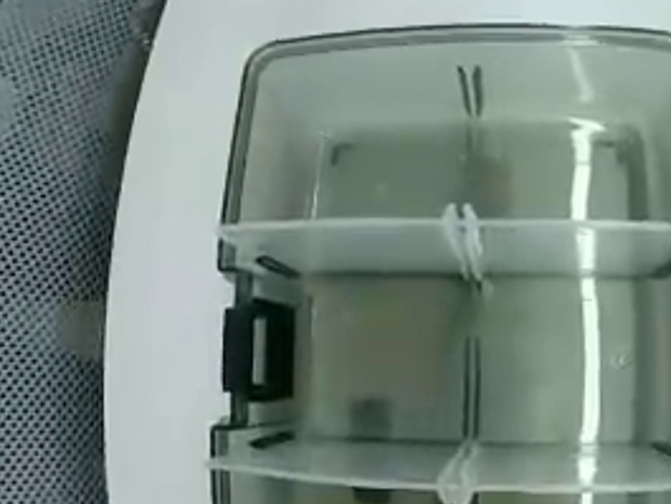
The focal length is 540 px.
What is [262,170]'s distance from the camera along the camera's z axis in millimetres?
142

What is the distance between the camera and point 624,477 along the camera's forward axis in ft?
0.299

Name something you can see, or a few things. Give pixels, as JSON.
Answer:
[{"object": "clear box", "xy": [254, 203]}]

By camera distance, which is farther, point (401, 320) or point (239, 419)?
point (401, 320)

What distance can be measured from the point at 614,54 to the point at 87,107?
8.28 inches

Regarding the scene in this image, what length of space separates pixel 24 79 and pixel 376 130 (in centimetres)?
15.8

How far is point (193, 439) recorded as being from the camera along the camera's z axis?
0.169m

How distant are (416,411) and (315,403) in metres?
0.031

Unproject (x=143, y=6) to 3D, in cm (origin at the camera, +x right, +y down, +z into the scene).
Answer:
(-10.0, -12.4, 23.5)

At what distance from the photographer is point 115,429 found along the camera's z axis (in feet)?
0.589

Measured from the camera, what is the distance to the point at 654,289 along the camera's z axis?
0.434 feet

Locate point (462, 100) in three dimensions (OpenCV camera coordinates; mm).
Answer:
(37, -47, 156)

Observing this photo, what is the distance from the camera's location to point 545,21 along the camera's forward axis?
16.8 centimetres

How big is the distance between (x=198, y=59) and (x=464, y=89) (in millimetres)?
115

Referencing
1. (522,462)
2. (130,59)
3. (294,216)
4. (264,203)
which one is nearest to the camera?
(522,462)

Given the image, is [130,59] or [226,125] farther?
[130,59]

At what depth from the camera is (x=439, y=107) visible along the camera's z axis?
162mm

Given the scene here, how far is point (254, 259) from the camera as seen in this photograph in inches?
5.34
